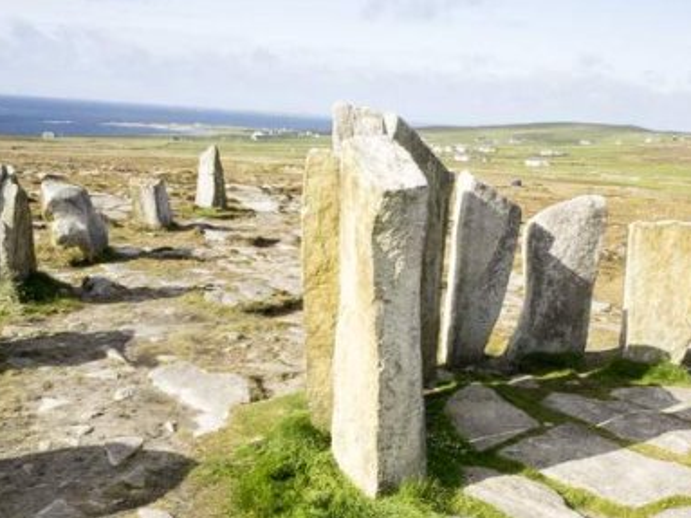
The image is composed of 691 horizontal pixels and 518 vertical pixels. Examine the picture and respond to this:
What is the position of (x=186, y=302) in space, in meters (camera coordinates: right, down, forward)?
(-2.90, 0.78, 13.19)

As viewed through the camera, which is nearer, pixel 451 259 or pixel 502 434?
pixel 502 434

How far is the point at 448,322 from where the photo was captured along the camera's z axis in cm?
977

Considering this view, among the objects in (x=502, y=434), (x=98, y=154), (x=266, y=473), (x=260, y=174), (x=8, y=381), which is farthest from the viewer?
(x=98, y=154)

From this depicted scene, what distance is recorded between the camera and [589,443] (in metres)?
7.55

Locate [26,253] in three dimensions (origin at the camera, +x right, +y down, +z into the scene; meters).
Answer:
(-5.63, -0.11, 12.85)

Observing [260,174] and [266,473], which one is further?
[260,174]

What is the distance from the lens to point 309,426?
23.3ft

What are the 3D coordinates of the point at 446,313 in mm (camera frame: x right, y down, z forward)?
(1435, 758, 9823)

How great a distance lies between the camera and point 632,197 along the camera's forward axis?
170ft

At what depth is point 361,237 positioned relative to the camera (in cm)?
572

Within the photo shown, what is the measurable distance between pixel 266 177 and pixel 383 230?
44029mm

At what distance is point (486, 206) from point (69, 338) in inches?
257

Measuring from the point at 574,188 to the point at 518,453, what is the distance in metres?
55.4

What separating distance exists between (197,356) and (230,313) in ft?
7.78

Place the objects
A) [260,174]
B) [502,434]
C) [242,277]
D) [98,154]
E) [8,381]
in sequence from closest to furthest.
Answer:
[502,434] → [8,381] → [242,277] → [260,174] → [98,154]

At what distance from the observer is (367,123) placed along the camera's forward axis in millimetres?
8245

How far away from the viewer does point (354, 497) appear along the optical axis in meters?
6.07

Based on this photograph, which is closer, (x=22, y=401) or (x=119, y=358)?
(x=22, y=401)

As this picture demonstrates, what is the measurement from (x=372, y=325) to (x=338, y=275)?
125cm

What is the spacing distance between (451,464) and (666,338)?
5495mm

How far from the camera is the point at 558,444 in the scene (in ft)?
24.5

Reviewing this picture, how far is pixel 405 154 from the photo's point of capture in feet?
20.0
